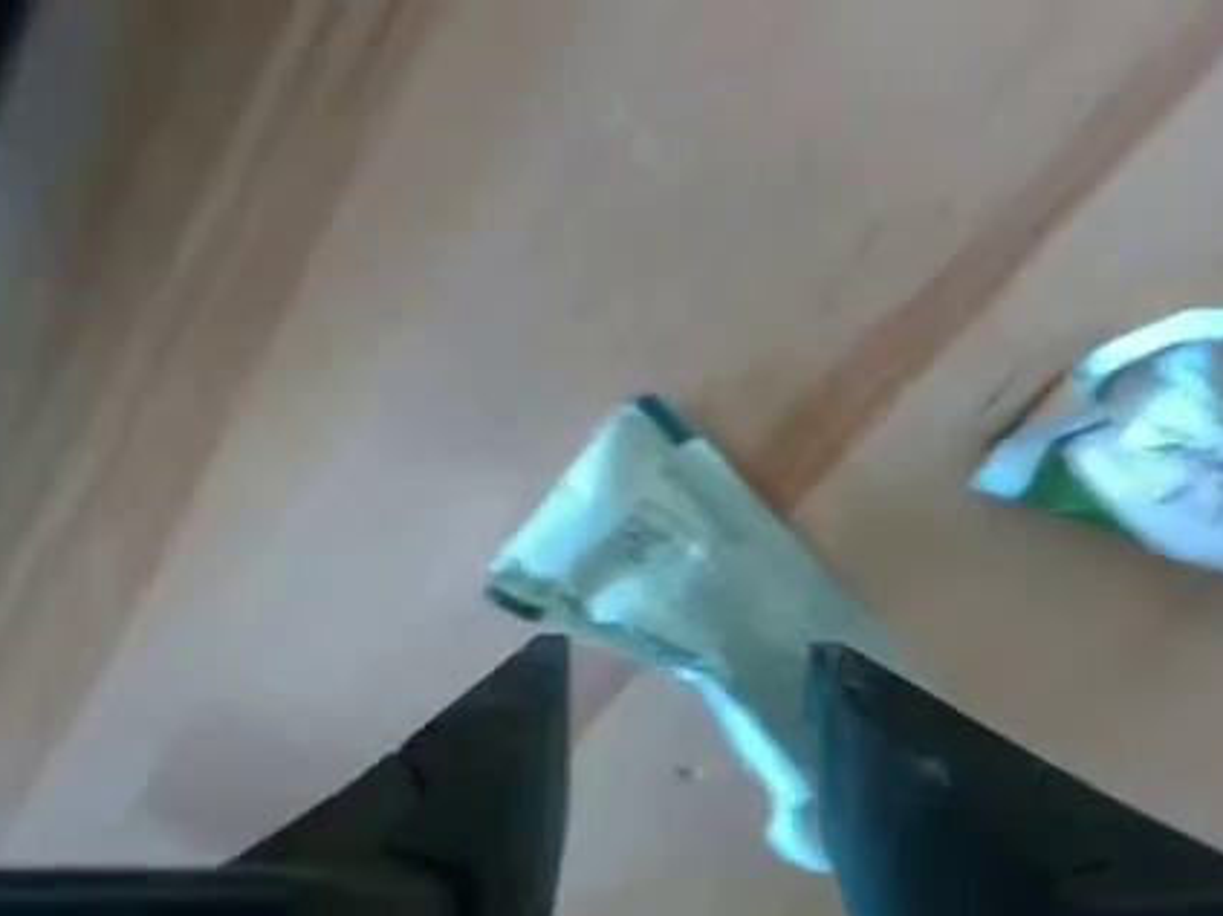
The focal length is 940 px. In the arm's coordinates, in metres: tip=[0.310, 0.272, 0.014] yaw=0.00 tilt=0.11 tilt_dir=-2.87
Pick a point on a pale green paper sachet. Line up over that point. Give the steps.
Pale green paper sachet: at (654, 550)
Spot straight below the gripper: (703, 681)
Gap right in the picture ~ -0.006 m
Gap up in the picture ~ 0.016 m
Picture right, in the arm's axes = (cos(yaw), sin(yaw)) = (cos(0.00), sin(0.00)) = (1.000, 0.000)
Picture up, in the arm's axes = (-sin(yaw), cos(yaw)) = (0.000, 1.000)
Move = gap right * picture right + gap up * picture up = -0.006 * (1.000, 0.000) + 0.016 * (0.000, 1.000) = (-0.006, 0.016) m
New position = tip + move = (0.310, 0.272) + (-0.006, 0.016) = (0.304, 0.288) m
Distance to move = sqrt((-0.006)**2 + 0.016**2) = 0.017 m
Lined up already (within 0.02 m)? 0.017 < 0.02, so yes
